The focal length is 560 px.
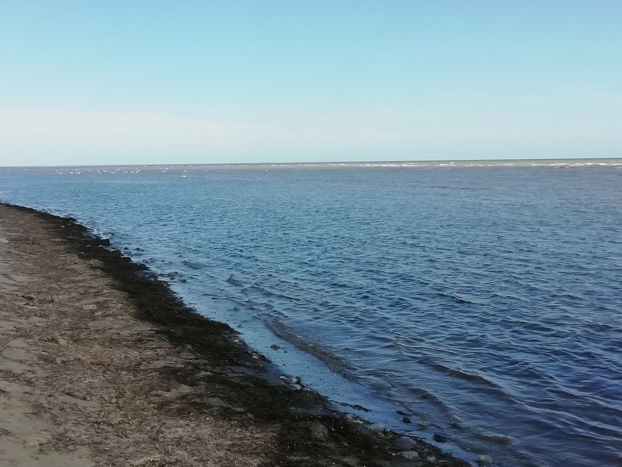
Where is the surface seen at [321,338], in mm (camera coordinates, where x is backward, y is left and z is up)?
(-16274, -234, -2905)

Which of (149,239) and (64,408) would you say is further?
(149,239)

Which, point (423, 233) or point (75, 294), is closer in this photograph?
point (75, 294)

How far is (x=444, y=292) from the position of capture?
2137 centimetres

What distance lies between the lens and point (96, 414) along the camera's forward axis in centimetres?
951

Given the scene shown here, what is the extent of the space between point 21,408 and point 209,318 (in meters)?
8.67

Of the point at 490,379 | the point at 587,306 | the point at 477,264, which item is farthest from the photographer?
the point at 477,264

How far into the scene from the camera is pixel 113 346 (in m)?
13.6

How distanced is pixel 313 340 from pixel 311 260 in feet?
39.2

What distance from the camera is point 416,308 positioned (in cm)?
1925

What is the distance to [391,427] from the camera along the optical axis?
10895 mm

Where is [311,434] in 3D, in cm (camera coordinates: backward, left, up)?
(-984, 4, -331)

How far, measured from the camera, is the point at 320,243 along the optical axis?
33.8m

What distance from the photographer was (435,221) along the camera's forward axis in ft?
148

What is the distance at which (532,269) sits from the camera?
25744 mm

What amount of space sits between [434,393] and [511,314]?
7095 mm

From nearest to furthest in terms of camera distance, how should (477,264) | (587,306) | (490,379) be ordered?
(490,379), (587,306), (477,264)

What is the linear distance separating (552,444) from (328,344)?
6.36 metres

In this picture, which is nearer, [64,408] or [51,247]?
[64,408]

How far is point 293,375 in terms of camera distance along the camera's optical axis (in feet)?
43.4

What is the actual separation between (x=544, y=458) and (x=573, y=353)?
19.1 feet

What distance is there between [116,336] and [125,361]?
2.05m

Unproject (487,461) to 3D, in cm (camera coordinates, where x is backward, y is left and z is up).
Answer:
(-984, -280, -363)
